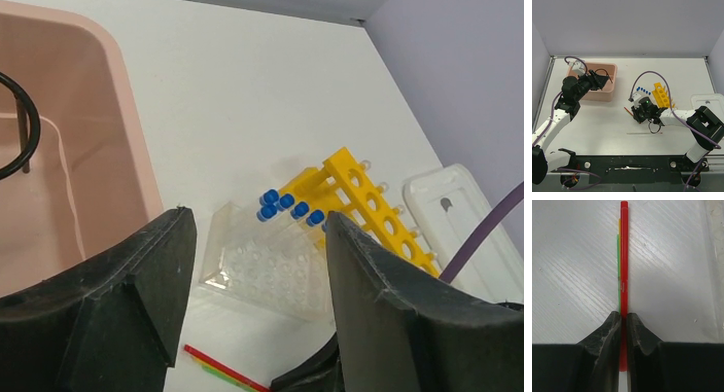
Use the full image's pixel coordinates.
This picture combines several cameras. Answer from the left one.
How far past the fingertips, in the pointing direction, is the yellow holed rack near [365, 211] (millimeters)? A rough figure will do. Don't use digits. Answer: one hundred seventy-eight millimetres
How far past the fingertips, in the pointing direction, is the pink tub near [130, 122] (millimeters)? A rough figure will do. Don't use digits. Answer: one hundred sixteen millimetres
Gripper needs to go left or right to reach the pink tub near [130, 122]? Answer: left
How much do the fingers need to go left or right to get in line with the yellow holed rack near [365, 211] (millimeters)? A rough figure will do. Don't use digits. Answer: right one hundred millimetres
